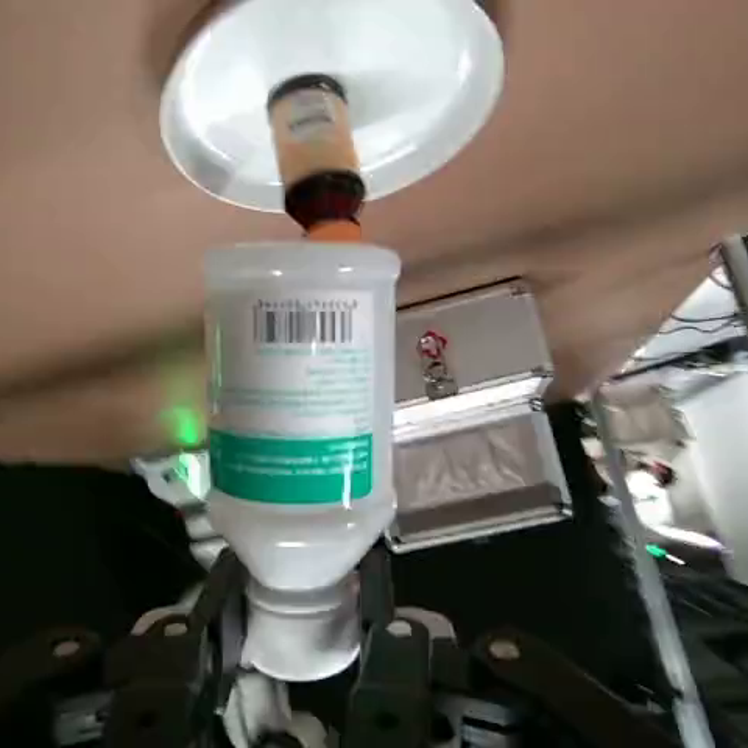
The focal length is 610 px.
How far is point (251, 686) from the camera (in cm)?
127.1
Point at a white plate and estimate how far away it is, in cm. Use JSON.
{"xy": [419, 63], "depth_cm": 32.2}
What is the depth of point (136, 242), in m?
0.450
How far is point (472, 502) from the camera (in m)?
0.843
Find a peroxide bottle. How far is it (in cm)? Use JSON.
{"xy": [298, 310], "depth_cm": 12.3}
